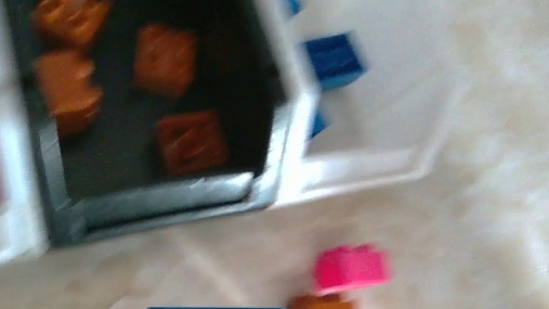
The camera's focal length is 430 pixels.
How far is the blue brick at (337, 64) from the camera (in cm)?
28.9
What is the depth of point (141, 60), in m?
0.25
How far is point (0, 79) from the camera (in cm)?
15.9
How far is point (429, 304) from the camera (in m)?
0.29
